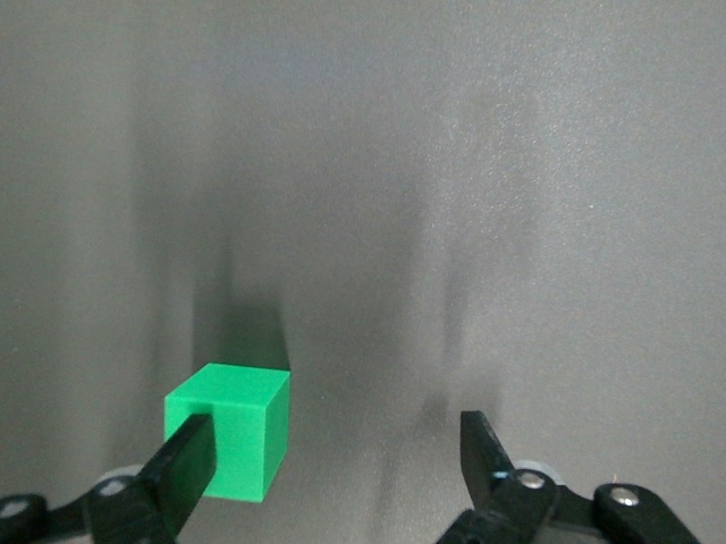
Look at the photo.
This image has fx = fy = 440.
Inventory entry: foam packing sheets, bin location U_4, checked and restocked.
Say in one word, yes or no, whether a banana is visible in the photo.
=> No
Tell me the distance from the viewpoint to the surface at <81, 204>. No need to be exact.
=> 17 cm
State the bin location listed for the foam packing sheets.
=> The foam packing sheets are listed in bin location U_4.
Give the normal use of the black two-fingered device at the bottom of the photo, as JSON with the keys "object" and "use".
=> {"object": "gripper", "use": "grasping and holding objects"}
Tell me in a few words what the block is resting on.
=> On a grey surface
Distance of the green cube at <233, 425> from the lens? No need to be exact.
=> 14 cm
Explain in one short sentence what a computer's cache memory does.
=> Cache memory keeps frequently used data close to the processor so it can be accessed quickly.
